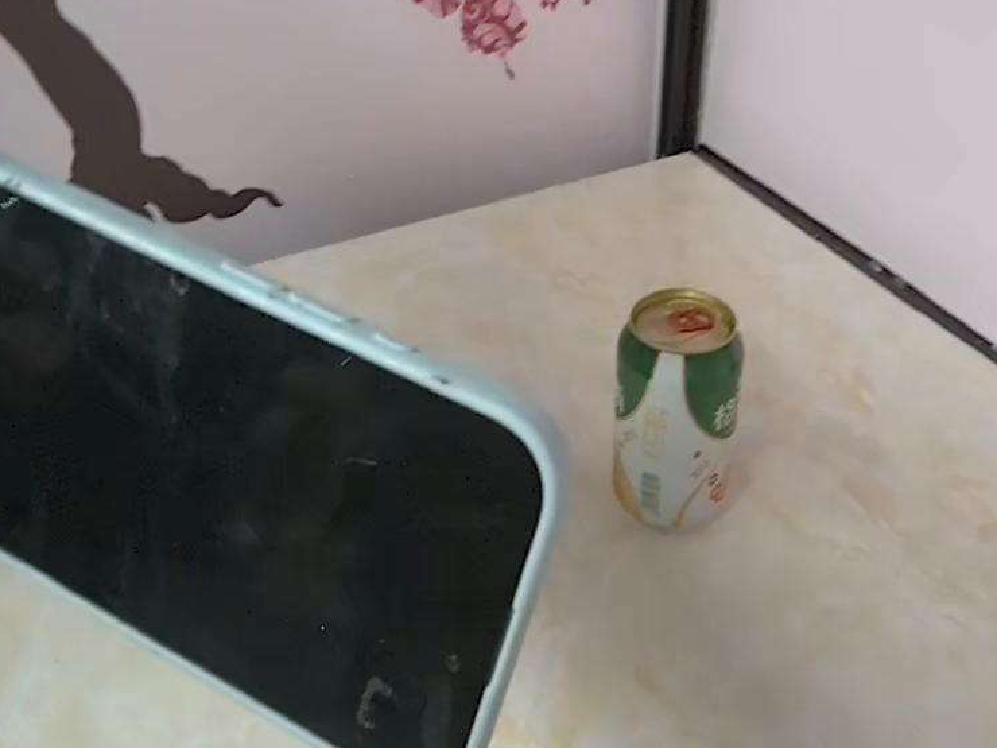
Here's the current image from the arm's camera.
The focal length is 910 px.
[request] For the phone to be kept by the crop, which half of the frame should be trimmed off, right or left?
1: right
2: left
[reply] 1
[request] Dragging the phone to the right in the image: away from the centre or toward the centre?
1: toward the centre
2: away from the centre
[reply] 1
